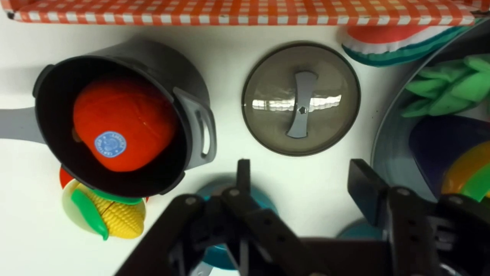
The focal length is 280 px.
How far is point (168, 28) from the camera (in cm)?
24.9
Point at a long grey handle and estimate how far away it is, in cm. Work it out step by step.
Location: (307, 78)
Edges: (295, 137), (307, 71)
Span in the image = √((307 - 295)² + (137 - 71)²) = 67 px
Real span ≈ 6.7 cm
Depth = focal length · real span / span in the image = 280 · 6.7 / 67 = 28.0 cm
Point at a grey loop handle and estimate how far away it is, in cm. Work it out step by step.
Location: (200, 117)
Edges: (191, 95), (204, 164)
Span in the image = √((204 - 191)² + (164 - 95)²) = 70 px
Real span ≈ 5.3 cm
Depth = focal length · real span / span in the image = 280 · 5.3 / 70 = 21.2 cm
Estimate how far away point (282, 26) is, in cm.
24.4
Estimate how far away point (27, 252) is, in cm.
38.3
